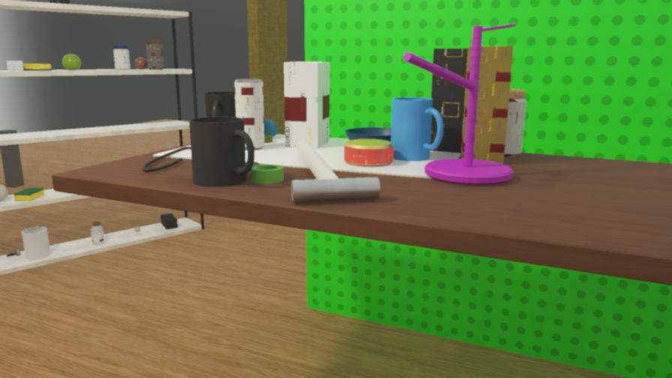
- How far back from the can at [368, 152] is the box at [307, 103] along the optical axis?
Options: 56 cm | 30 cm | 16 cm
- 16 cm
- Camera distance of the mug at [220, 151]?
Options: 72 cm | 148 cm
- 72 cm
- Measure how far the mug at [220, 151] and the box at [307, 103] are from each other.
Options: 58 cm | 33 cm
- 33 cm
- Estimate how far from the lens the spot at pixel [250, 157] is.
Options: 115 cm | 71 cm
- 71 cm
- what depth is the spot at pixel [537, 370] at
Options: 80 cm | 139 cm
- 139 cm
